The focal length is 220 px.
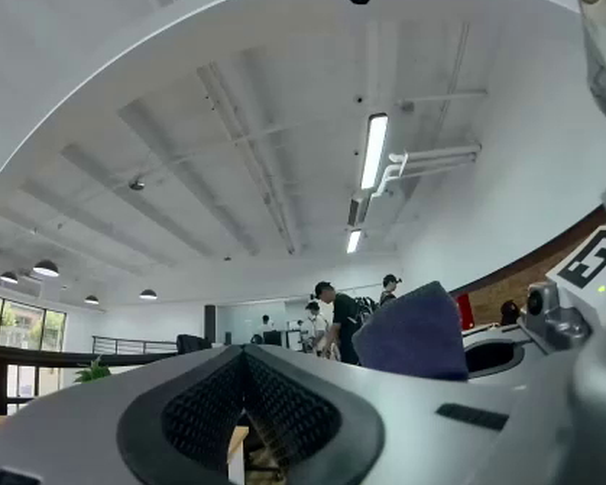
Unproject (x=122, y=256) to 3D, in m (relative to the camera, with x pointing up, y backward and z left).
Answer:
(-0.398, -4.380, 4.597)

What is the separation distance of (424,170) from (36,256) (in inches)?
318.98

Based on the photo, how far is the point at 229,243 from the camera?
17.074 ft

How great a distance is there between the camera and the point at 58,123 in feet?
1.955

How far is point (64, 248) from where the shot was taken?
3.145m

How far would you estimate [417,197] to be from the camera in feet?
13.370

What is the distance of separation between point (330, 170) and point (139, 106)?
9.044 ft

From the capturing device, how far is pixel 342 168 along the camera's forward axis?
3.357 metres

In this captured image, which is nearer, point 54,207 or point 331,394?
point 331,394

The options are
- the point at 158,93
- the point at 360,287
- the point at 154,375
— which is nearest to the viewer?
the point at 154,375

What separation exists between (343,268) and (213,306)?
143.37 inches

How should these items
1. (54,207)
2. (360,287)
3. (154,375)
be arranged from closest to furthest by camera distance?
(154,375), (54,207), (360,287)

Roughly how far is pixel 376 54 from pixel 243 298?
5489mm

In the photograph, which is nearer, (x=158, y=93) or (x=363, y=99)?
(x=158, y=93)

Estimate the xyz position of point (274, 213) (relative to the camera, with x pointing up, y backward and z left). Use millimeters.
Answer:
(531, -3964, 514)

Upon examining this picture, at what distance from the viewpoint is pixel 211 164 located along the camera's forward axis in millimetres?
2861

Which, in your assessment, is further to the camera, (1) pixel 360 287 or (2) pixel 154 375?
(1) pixel 360 287

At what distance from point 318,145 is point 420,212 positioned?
291.1 cm

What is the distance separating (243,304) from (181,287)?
71.45 inches

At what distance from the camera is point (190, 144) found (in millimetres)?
2484

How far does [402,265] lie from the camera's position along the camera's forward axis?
5.719 meters

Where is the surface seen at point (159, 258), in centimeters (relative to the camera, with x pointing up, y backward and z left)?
(-43.8, -491.3, 371.8)

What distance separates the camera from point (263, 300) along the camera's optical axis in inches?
221.64
